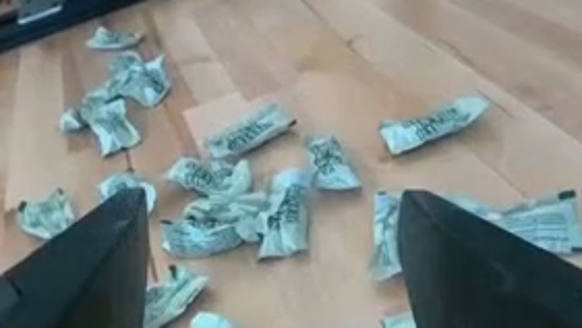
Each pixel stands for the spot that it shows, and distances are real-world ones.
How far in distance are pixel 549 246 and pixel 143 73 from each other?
0.837 ft

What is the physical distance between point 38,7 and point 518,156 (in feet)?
1.381

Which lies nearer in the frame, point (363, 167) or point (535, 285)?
point (535, 285)

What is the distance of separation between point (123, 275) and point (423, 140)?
0.237 m

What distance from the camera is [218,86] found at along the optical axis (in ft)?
1.252

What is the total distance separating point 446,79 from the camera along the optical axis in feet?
1.122

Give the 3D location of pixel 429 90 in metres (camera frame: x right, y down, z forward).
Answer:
(0.067, -0.037, 0.337)

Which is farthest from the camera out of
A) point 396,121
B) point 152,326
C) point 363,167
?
point 396,121

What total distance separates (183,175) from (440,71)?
140 mm

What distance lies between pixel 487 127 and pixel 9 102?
294 mm

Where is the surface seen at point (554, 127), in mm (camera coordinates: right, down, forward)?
(111, -16, 300)

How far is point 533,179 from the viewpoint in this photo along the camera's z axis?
27.9 centimetres

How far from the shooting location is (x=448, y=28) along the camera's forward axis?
1.237ft

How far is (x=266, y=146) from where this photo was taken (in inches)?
12.79

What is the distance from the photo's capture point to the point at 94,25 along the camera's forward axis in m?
0.498

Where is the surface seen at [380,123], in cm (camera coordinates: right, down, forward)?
(4.1, -2.0, 32.5)

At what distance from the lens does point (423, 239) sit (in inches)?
3.90

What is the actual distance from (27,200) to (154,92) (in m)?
0.097

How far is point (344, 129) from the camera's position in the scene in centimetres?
32.7

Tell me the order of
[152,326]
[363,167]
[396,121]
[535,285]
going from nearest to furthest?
[535,285], [152,326], [363,167], [396,121]

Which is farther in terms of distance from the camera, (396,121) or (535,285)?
(396,121)

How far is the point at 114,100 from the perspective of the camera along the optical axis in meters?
0.395
